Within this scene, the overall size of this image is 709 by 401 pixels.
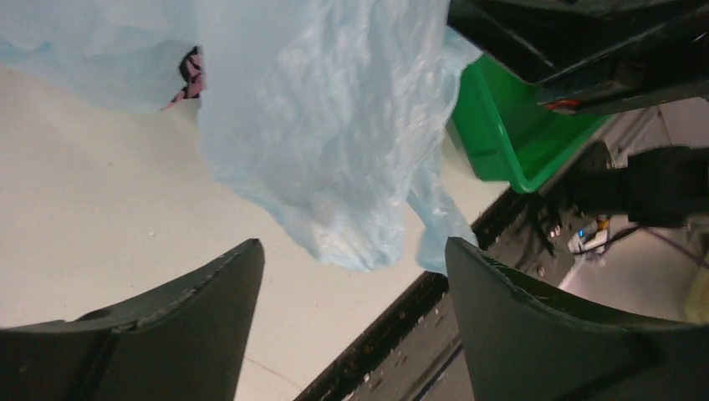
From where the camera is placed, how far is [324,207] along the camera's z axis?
0.510 ft

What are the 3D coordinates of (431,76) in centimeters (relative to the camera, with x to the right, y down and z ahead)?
(2.8, -4.7, 13.6)

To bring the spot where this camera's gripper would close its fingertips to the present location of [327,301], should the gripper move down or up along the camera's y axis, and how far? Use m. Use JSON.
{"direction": "down", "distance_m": 0.067}

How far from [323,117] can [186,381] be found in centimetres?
9.4

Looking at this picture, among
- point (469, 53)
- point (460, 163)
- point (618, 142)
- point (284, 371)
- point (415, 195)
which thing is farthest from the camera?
point (618, 142)

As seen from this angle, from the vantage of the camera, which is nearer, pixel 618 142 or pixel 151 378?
pixel 151 378

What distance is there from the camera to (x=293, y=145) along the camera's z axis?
0.140 metres

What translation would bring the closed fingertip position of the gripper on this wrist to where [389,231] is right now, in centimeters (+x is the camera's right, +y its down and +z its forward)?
(1.7, -0.4, 2.6)

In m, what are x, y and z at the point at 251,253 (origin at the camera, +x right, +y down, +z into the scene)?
(-0.039, 0.019, 0.133)

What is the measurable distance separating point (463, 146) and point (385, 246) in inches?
10.01

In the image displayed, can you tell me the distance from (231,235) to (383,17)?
0.673ft

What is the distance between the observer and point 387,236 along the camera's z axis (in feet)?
0.580

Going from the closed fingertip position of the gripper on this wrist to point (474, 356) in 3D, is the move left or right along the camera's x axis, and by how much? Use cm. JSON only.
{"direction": "right", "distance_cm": 3.9}

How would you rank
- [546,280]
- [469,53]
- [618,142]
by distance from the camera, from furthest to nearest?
[618,142], [546,280], [469,53]

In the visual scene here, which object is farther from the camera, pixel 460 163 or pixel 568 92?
pixel 460 163

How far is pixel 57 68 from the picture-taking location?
228mm

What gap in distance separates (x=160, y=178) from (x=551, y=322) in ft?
0.844

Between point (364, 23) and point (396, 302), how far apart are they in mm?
277

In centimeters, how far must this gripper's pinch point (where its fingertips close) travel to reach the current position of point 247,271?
4.3

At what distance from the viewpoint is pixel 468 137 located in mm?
382

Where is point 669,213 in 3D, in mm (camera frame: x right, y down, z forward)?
(324, 13, 370)

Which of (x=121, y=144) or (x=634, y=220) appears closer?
(x=121, y=144)

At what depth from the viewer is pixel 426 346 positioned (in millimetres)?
355

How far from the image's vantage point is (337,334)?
1.027ft

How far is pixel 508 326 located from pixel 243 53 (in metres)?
0.116

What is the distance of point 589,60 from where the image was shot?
136mm

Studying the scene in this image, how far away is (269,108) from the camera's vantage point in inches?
5.17
